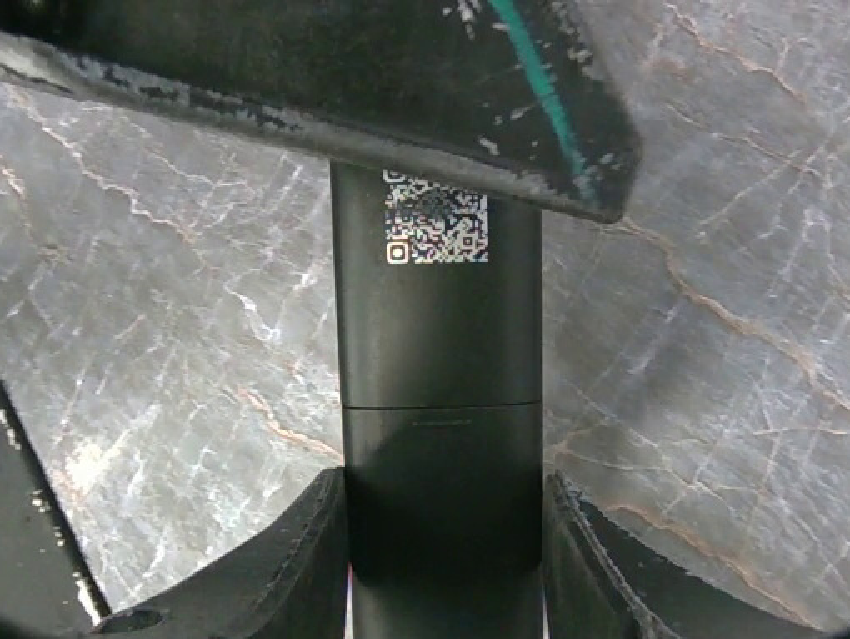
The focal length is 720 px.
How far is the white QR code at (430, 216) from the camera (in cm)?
13.4
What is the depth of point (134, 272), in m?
0.245
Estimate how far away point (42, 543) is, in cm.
24.3
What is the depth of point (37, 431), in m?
0.251
